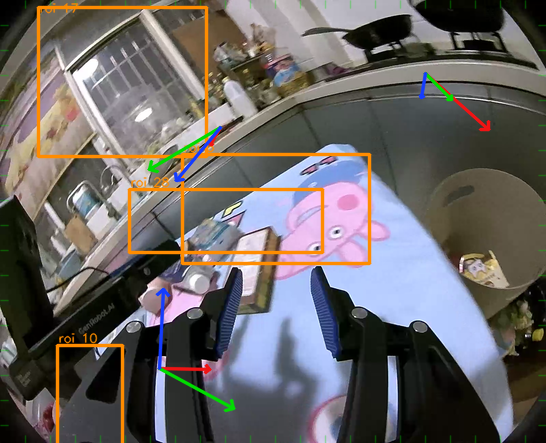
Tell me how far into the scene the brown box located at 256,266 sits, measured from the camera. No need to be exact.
25 cm
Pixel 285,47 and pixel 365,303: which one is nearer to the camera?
Pixel 365,303
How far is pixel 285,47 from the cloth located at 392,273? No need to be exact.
129 cm
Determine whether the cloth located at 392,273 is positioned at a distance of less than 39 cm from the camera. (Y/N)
Y
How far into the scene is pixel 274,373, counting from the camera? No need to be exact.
16 cm
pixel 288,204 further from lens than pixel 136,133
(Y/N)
N
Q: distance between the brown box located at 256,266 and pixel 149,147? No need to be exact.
129 cm
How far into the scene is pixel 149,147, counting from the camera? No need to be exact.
112 cm
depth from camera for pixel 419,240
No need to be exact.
17 cm
